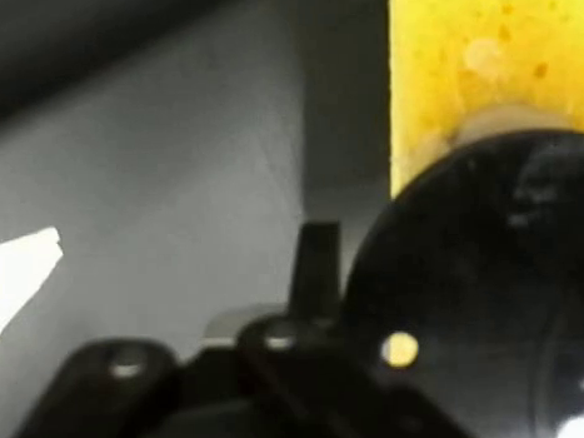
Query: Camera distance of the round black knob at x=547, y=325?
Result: 14.0 centimetres
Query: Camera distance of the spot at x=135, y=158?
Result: 32.3 centimetres
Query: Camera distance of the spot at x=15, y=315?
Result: 34.1 centimetres
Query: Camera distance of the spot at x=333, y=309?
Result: 13.1 centimetres
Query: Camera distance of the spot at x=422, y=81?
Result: 16.2 centimetres
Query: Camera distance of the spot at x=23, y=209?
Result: 32.9 centimetres
